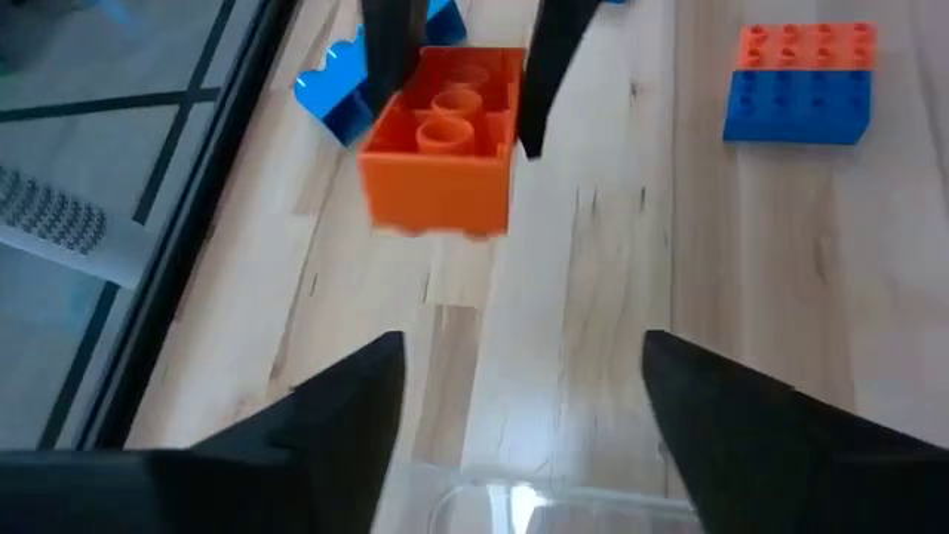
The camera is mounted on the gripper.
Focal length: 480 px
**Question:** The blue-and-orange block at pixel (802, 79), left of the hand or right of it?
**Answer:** right

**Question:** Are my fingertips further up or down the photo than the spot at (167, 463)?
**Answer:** up

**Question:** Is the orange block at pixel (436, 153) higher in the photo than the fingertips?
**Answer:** yes

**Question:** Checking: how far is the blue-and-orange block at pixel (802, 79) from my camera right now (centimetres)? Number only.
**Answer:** 24.6

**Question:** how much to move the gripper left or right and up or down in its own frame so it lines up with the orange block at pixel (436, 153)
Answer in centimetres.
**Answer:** left 1.9, then up 4.4

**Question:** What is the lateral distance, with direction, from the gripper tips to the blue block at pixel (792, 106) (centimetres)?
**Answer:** right 15.0

